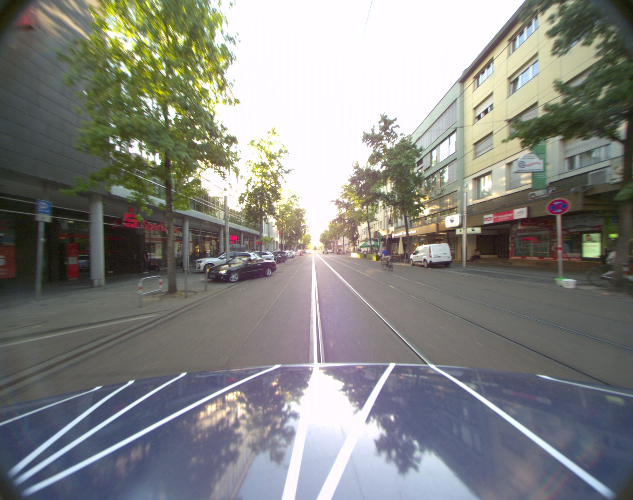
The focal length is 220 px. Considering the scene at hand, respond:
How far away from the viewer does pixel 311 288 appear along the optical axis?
31.1ft

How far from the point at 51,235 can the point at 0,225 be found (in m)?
2.90

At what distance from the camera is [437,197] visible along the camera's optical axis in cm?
2443

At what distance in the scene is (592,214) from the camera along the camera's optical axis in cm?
1019

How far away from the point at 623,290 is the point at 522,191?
10.3 meters

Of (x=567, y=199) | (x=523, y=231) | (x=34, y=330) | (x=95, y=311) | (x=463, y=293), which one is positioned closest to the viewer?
(x=34, y=330)

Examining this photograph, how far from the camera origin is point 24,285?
30.6 ft

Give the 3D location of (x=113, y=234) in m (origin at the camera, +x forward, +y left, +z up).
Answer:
(15.40, 14.18, 1.23)

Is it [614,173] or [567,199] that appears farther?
[567,199]

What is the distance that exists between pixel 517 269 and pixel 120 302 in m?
20.1

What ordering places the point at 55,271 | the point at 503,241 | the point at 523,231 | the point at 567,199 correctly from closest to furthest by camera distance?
1. the point at 567,199
2. the point at 55,271
3. the point at 523,231
4. the point at 503,241

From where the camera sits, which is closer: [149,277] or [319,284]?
[319,284]

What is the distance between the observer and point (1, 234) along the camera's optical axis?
8637mm

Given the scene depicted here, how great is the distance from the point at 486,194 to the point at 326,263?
53.8 feet

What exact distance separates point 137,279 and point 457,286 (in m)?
16.9

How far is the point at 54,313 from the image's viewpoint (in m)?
6.16

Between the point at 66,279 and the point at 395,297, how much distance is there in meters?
16.5

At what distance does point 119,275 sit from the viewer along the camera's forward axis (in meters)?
15.1

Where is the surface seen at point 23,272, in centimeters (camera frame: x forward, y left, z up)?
(931, 1232, -83)

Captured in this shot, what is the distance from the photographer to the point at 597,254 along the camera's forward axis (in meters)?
11.1

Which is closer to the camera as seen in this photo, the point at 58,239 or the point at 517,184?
the point at 58,239

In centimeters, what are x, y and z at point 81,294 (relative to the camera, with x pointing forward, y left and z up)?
(871, 927, -164)

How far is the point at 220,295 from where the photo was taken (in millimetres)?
9010
